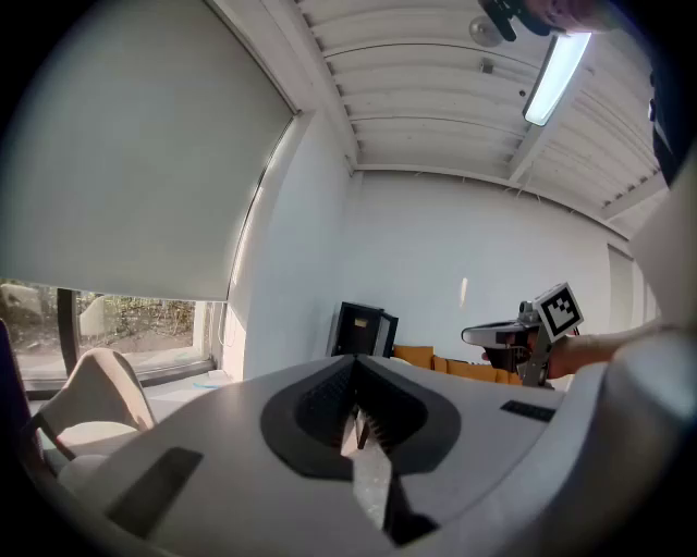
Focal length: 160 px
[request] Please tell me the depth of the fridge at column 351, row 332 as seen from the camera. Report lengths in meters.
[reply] 1.476 m
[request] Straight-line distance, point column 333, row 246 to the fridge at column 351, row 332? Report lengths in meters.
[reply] 0.979 m
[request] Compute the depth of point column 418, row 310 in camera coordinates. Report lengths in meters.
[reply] 1.623 m
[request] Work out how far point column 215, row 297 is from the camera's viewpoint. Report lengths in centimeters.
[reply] 84.8 cm
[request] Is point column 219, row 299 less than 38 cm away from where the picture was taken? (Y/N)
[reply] N
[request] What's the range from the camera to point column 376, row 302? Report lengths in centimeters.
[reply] 175.0 cm
